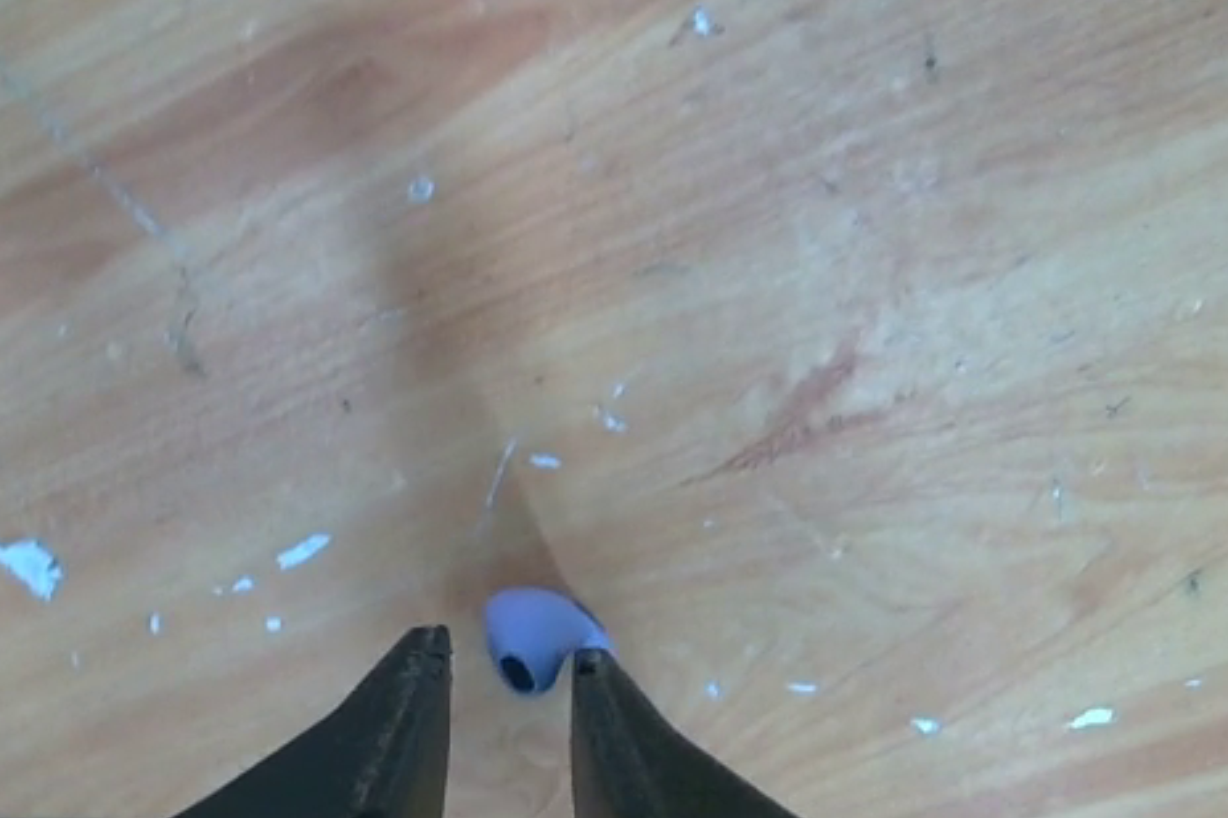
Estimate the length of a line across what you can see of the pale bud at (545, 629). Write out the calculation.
Real size ≈ 1.6 cm
Endpoints: (490, 657), (585, 610)
Apparent size = √((585 − 490)² + (657 − 610)²) = 106 px
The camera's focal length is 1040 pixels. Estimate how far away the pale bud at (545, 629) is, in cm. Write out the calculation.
Depth = focal length × real size ÷ apparent size = 1040 × 1.6 ÷ 106 = 15.7 cm
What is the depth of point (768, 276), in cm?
13.6
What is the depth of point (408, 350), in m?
0.140
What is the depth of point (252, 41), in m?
0.126
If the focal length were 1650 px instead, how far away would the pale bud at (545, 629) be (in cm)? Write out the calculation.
Depth = focal length × real size ÷ apparent size = 1650 × 1.6 ÷ 106 = 24.9 cm
